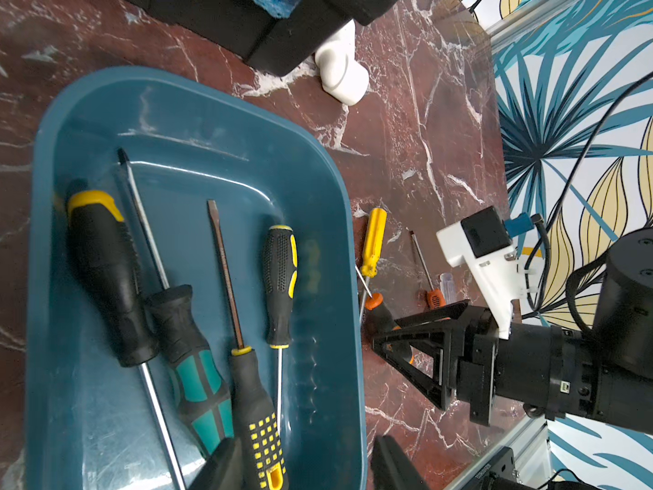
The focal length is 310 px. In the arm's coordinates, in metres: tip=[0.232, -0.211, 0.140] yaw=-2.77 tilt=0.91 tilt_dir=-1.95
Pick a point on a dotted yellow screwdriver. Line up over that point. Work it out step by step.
Dotted yellow screwdriver: at (257, 428)
Where the gripper would land: (187, 394)
Offset right in the image: about 0.044 m
Offset up in the image: about -0.025 m
Image right, in the arm's axes = (cos(yaw), sin(yaw)) = (cos(-2.77), sin(-2.77)) = (-0.932, -0.363)
Image up, in the arm's axes = (-sin(yaw), cos(yaw)) = (0.363, -0.932)
Move = offset right * image right + offset up * image up = 0.044 * (-0.932, -0.363) + (-0.025) * (0.363, -0.932) = (-0.050, 0.007) m
New position = tip + move = (0.232, -0.211) + (-0.050, 0.007) = (0.182, -0.204) m
Distance to move = sqrt((-0.050)^2 + 0.007^2) = 0.050 m
Lined up before moving (within 0.02 m)? 0.050 >= 0.02, so no
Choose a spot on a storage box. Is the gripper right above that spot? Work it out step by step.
Storage box: at (196, 119)
Where the gripper would land: (187, 394)
Offset right in the image: about -0.011 m, after correcting for the viewing angle (in raw pixels, the point is right of the landing spot)
Offset up in the image: about 0.138 m
Image right, in the arm's axes = (cos(yaw), sin(yaw)) = (cos(-2.77), sin(-2.77)) = (-0.932, -0.363)
Image up, in the arm's axes = (-sin(yaw), cos(yaw)) = (0.363, -0.932)
Move = offset right * image right + offset up * image up = -0.011 * (-0.932, -0.363) + 0.138 * (0.363, -0.932) = (0.060, -0.125) m
New position = tip + move = (0.232, -0.211) + (0.060, -0.125) = (0.292, -0.336) m
Distance to move = sqrt(0.060^2 + (-0.125)^2) = 0.139 m
Lined up (within 0.02 m)? 0.139 >= 0.02, so no
